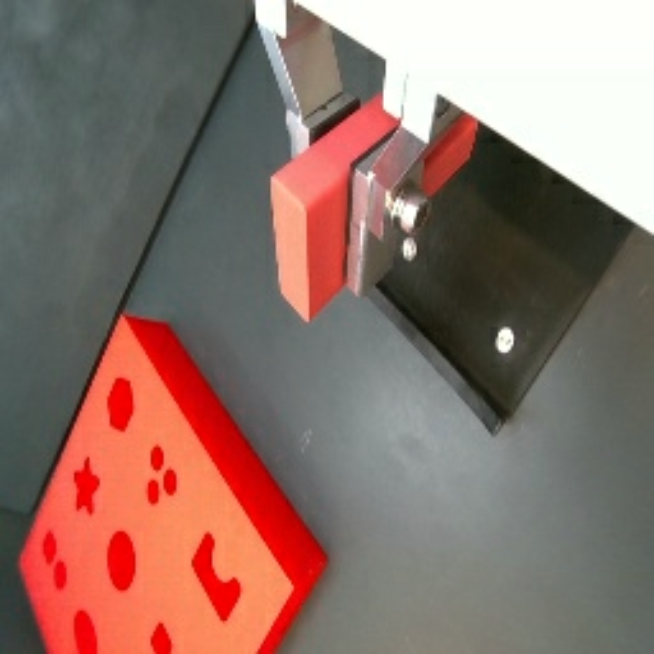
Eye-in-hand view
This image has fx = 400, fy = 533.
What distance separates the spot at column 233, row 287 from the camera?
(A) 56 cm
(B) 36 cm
B
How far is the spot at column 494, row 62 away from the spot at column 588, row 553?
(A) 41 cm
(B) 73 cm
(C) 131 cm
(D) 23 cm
D
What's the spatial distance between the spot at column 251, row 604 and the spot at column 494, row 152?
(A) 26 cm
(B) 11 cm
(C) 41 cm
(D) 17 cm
A
